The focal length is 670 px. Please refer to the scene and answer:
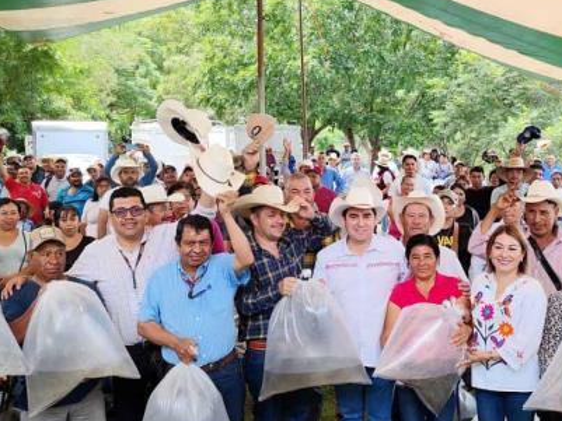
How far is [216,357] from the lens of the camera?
3.21m

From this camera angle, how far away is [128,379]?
356 cm

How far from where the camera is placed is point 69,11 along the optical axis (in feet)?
25.9

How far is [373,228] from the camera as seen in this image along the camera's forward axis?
3525 millimetres

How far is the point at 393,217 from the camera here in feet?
15.6

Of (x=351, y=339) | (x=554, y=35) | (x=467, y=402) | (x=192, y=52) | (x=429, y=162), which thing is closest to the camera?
(x=351, y=339)

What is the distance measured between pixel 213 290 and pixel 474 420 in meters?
1.77

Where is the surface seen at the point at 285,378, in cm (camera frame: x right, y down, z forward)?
(2, 79, 319)

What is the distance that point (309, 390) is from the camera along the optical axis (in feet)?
11.6

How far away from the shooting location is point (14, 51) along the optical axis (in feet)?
43.6

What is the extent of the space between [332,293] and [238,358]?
57 centimetres

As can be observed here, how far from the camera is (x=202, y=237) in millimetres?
3223

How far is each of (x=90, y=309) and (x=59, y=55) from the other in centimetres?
1480

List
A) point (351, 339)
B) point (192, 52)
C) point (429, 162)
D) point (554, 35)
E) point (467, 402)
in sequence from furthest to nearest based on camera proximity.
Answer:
1. point (192, 52)
2. point (429, 162)
3. point (554, 35)
4. point (467, 402)
5. point (351, 339)

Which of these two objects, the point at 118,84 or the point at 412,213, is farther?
the point at 118,84

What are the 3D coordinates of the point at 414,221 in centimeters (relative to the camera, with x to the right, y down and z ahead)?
(78, 7, 387)

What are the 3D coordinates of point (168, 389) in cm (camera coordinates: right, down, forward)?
(-48, 78, 298)

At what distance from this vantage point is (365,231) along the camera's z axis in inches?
137

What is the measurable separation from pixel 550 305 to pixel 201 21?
15.8m

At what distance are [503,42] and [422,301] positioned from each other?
4.42 metres

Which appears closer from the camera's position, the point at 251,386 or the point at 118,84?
the point at 251,386

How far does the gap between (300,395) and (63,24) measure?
21.2ft

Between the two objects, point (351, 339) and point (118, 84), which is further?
point (118, 84)
